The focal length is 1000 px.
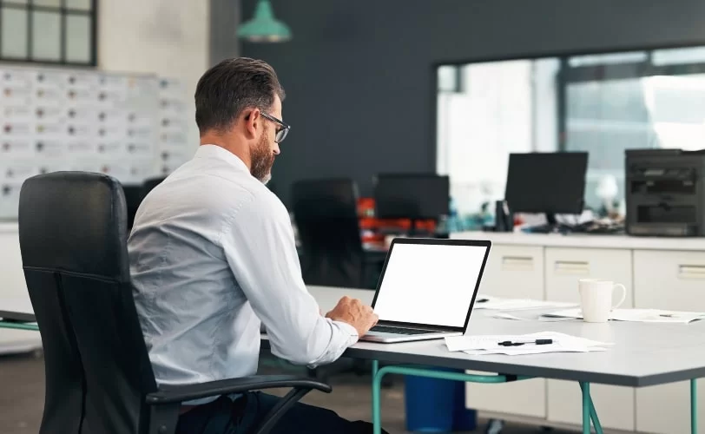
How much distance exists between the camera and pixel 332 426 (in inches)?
86.7

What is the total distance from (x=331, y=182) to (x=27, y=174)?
101 inches

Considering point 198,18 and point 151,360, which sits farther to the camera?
point 198,18

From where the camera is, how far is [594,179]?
6.59 m

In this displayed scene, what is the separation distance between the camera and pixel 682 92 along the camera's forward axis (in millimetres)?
6152

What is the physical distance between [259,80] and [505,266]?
2531 mm

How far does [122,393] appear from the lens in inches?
75.4

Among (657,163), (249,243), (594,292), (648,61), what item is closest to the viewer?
(249,243)

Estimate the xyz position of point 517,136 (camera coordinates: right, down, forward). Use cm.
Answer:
(115, -56, 697)

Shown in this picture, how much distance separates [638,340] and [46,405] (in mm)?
1321

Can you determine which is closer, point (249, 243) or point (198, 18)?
point (249, 243)

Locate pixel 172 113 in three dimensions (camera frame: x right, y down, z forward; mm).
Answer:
(-1410, -812, 7820)

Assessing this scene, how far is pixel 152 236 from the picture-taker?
2.10 metres

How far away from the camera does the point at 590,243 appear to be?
4.24m

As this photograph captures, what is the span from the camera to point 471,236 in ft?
14.9

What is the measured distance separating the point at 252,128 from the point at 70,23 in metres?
5.58

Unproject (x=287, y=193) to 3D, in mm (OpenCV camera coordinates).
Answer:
(-510, -182, 7883)

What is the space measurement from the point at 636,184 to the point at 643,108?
2088 millimetres

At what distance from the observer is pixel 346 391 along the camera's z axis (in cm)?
548

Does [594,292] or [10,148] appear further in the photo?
[10,148]

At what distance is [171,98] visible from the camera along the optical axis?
25.6 ft

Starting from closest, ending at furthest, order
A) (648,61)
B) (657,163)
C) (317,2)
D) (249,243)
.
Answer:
(249,243) < (657,163) < (648,61) < (317,2)

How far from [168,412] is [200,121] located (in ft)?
2.25
